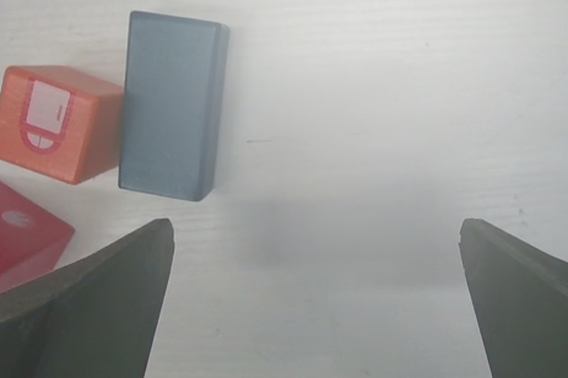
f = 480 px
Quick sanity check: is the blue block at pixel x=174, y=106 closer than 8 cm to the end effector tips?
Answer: Yes
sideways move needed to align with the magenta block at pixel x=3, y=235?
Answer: 10.3 cm to the left
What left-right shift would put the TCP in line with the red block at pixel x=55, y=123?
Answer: 7.9 cm to the left
